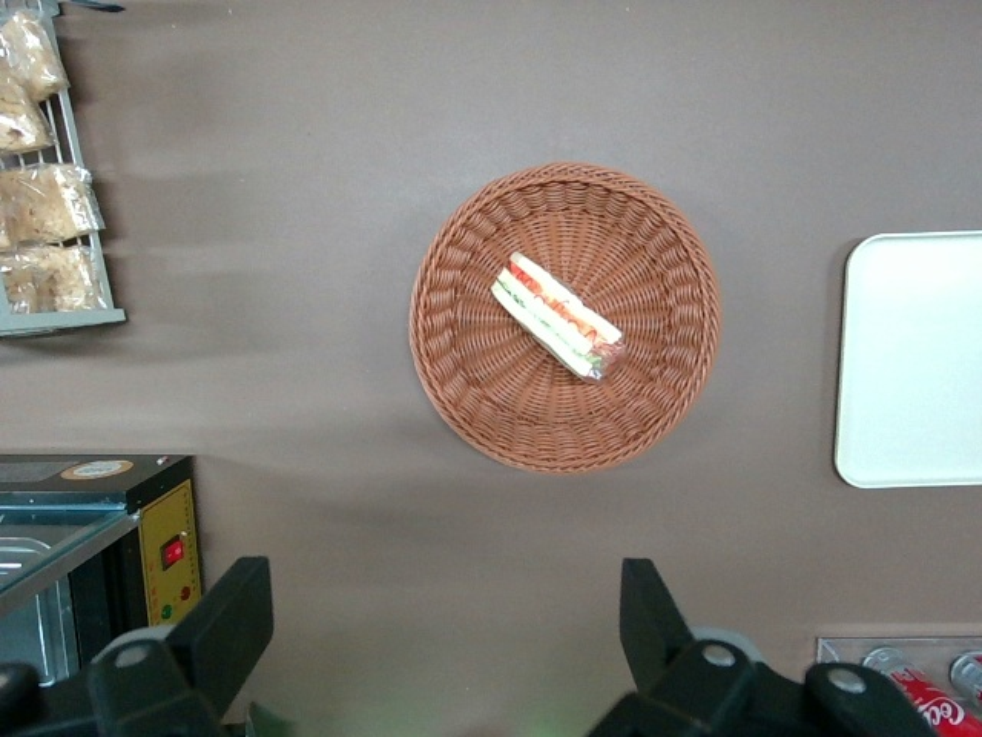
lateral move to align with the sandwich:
2.8 inches to the right
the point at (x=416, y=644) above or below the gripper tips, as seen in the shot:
below
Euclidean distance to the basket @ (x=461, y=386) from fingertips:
17.5 inches
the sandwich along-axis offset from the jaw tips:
15.0 inches
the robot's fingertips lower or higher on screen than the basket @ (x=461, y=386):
lower
